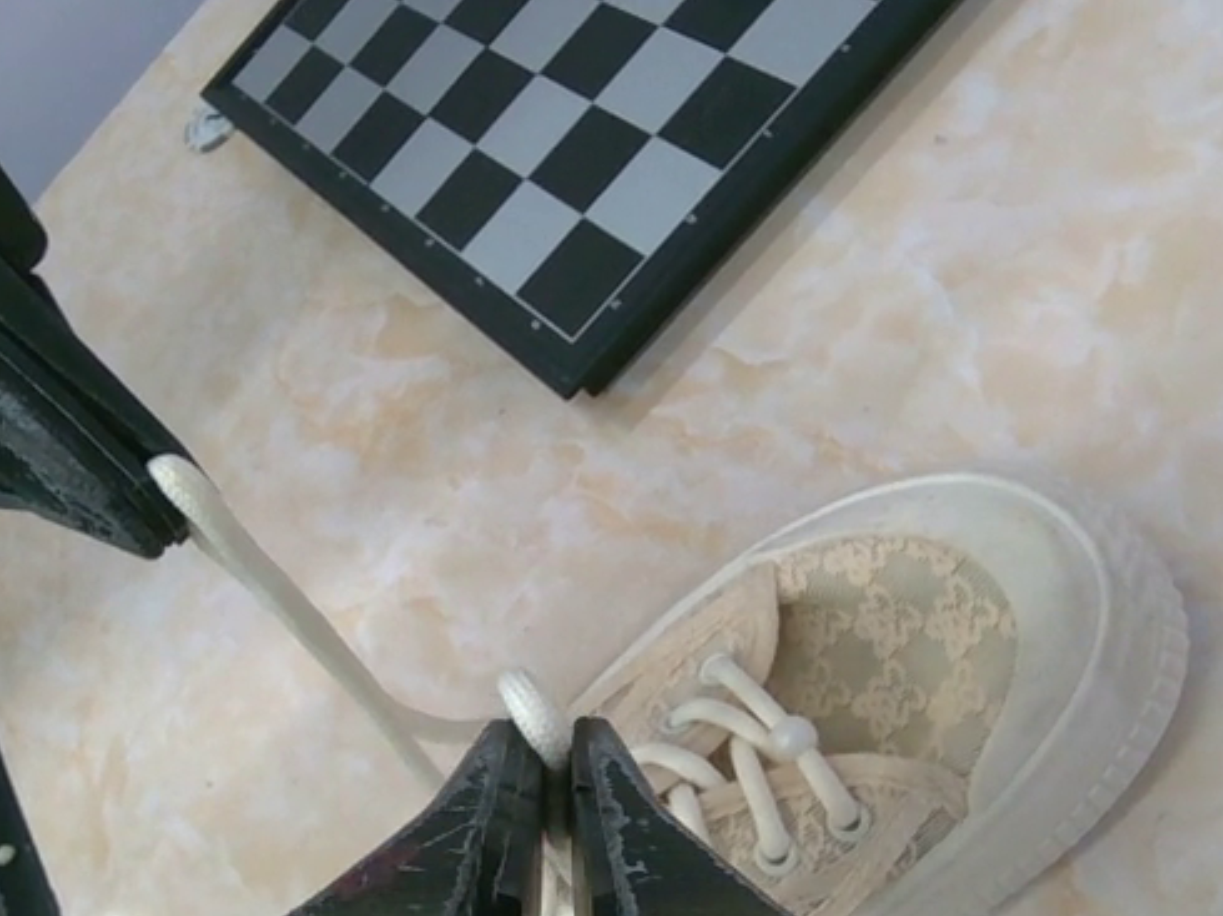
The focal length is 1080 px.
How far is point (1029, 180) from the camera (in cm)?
31.1
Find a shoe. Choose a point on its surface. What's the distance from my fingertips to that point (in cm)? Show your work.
Where the fingertips would meet: at (550, 743), depth: about 14.9 cm
Shoe: at (892, 710), depth: about 23.9 cm
Ahead = object depth - fingertip depth = 23.9 - 14.9 = 9.0 cm
Right of the fingertips: about 7.3 cm
Down from the fingertips: about 0.5 cm
Total distance = sqrt(ahead^2 + right^2 + down^2) = sqrt(9.0^2 + 7.3^2 + 0.5^2) = 11.6 cm
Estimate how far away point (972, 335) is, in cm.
30.2
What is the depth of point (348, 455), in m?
0.408
